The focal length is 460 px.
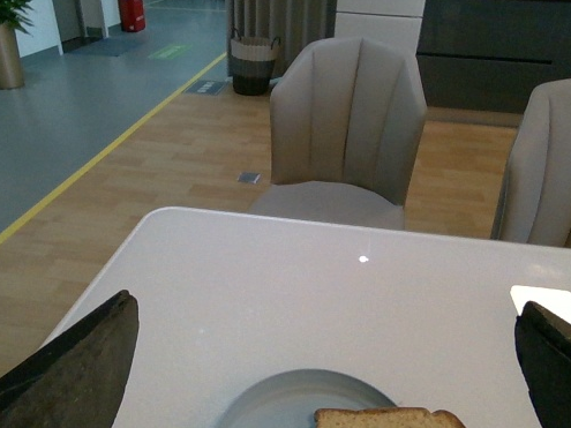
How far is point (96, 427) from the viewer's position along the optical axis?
0.267 ft

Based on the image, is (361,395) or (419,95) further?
(419,95)

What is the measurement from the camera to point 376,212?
1.250 meters

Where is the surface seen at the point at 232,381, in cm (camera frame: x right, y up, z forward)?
(-5.8, -18.2, 49.9)

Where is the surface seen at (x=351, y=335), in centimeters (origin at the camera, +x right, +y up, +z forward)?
(8.1, -14.8, 56.4)

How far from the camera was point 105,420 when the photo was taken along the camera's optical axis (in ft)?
0.278

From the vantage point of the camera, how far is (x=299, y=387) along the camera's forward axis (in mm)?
484

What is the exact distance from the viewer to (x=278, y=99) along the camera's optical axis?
1.180m

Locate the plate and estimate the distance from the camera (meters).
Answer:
(260, 427), 0.447 meters

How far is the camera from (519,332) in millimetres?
98

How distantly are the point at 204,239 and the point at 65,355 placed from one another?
2.232 ft

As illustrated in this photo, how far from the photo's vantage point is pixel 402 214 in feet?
4.122

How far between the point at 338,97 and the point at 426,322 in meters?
0.740

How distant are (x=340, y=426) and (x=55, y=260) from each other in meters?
1.670

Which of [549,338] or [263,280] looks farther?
[263,280]

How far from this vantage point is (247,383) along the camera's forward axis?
0.496m

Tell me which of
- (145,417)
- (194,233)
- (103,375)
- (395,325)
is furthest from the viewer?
(194,233)

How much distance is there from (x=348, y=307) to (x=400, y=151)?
0.631m
